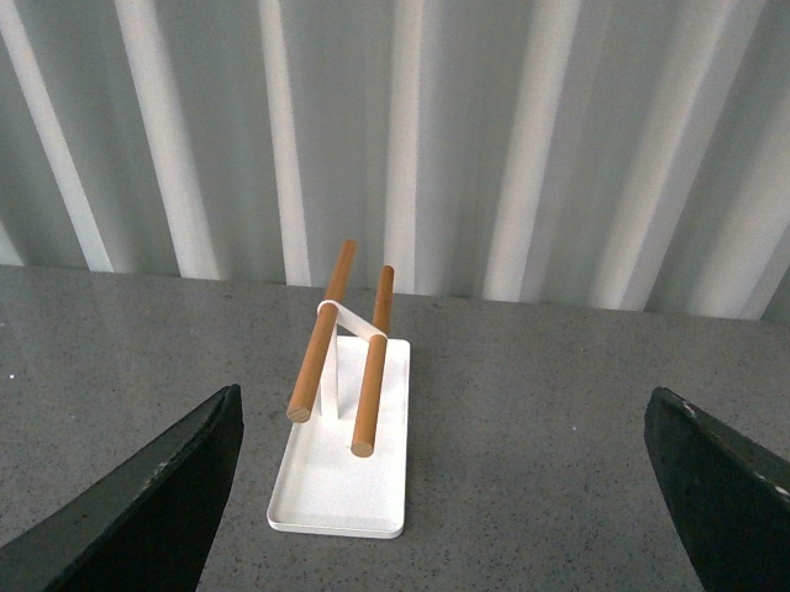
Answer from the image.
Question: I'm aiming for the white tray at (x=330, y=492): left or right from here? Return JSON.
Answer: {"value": "left"}

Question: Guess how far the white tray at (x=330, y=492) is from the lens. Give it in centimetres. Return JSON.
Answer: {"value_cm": 40.2}

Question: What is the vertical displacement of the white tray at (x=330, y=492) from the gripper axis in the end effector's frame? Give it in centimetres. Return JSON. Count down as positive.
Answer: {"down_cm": 26.6}

